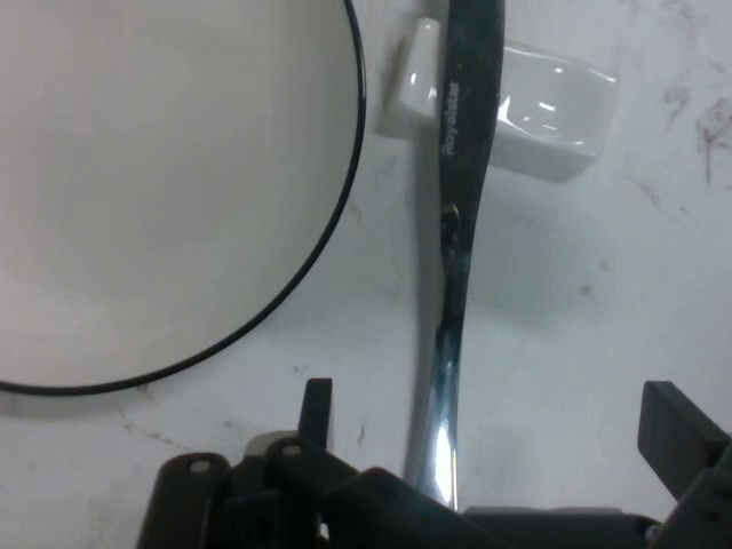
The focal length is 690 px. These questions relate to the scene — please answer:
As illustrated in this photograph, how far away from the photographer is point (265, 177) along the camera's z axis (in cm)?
22.9

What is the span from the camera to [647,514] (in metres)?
0.243

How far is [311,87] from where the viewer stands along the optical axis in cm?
22.6

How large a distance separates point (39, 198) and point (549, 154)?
167 millimetres

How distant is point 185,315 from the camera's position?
22.4 centimetres

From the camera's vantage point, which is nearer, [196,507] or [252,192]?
[196,507]

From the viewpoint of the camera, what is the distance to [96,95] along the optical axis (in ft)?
0.747

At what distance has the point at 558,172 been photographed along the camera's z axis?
235 mm

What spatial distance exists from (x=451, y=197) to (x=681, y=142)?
8.6cm

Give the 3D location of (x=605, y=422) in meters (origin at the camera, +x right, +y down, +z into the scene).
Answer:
(0.083, 0.052, 0.241)

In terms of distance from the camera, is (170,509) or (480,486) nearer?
(170,509)

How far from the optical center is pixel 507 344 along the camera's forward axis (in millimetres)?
239

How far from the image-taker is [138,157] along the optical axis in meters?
0.229

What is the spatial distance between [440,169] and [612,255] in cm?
6.9

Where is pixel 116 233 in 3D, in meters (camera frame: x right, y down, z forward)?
(-0.082, -0.013, 0.228)

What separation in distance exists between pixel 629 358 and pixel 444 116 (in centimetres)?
10.6

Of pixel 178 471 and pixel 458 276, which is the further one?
pixel 458 276

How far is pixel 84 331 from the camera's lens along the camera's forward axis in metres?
0.222

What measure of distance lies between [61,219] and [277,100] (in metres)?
0.080

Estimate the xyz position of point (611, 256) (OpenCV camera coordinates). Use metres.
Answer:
(0.085, -0.006, 0.241)

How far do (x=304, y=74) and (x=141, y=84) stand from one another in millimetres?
54
